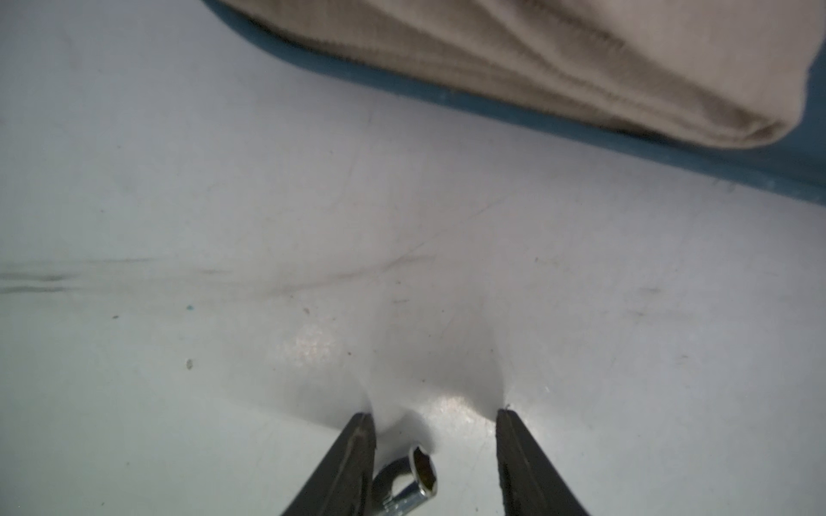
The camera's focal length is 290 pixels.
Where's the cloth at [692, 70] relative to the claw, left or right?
The answer is right.

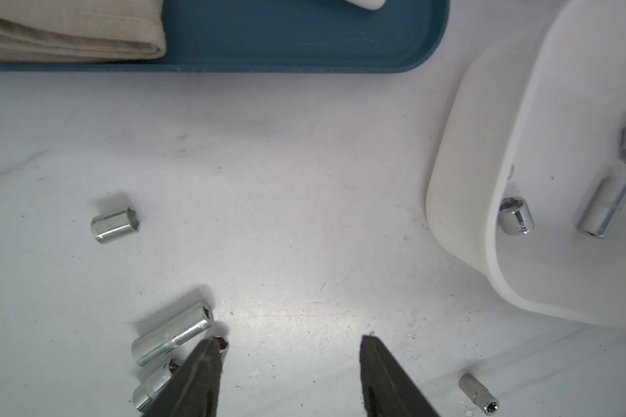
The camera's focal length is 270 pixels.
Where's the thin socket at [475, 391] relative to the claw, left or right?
The answer is right.

